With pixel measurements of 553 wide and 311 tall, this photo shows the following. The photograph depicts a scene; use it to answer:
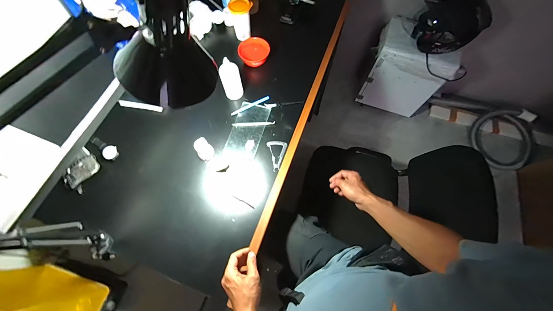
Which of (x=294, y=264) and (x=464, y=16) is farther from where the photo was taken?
(x=464, y=16)

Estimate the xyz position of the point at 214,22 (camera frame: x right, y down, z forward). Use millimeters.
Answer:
(-244, -521, 921)

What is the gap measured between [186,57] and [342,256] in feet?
1.85

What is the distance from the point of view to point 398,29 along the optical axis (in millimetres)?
1252

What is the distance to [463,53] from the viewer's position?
1.20 meters

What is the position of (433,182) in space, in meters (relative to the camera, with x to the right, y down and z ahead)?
(0.579, 0.098, 0.865)

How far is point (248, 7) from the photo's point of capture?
32.09 inches

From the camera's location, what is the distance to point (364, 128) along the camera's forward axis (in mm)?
1756

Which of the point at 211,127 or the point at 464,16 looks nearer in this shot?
the point at 211,127

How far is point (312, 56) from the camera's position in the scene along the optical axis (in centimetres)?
102.9

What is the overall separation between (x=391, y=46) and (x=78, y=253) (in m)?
1.69

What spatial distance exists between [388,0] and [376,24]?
0.377 ft

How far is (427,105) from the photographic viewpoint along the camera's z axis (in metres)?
1.64

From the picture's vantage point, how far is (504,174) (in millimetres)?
1438

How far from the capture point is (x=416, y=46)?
1231 mm

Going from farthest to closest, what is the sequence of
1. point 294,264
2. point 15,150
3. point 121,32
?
point 294,264 > point 15,150 > point 121,32

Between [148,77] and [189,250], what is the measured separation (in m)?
0.47

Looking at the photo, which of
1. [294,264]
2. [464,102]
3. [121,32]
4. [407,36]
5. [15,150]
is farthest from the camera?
[464,102]

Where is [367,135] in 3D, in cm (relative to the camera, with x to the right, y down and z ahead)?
(68.8, -15.0, 177.8)

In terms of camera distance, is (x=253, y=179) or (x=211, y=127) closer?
(x=253, y=179)

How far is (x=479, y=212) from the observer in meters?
0.77

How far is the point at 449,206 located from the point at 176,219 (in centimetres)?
92.4

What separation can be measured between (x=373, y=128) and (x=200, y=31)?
131.9 centimetres
